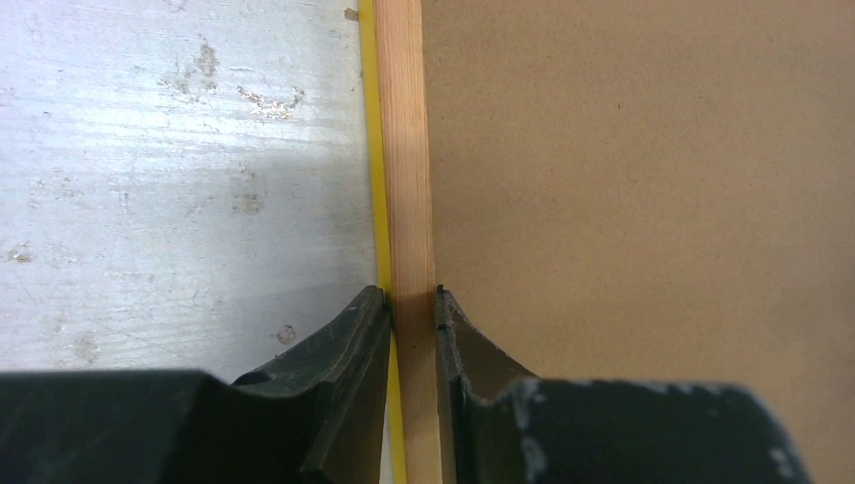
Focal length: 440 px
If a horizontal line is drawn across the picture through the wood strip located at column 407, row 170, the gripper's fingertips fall below it.
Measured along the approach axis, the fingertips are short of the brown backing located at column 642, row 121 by 7 cm.
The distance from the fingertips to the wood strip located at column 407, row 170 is 4 cm.
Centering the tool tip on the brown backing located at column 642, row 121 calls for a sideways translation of 9 cm to the right.
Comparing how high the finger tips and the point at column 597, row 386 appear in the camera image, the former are higher.
